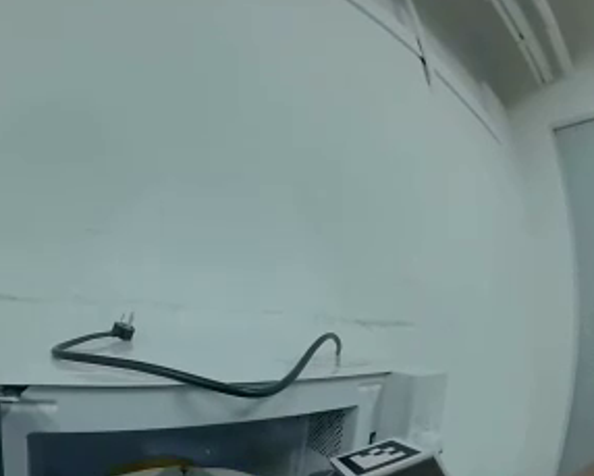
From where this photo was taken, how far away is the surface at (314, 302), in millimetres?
It's 711 millimetres away.
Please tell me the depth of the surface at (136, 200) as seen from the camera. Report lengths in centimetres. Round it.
Depth: 49 centimetres.
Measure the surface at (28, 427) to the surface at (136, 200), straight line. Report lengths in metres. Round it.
Just about 0.44 metres.
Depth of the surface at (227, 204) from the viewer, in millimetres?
615 millimetres.
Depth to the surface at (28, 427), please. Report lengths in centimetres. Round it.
It's 11 centimetres away.
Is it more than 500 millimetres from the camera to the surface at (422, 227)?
Yes.
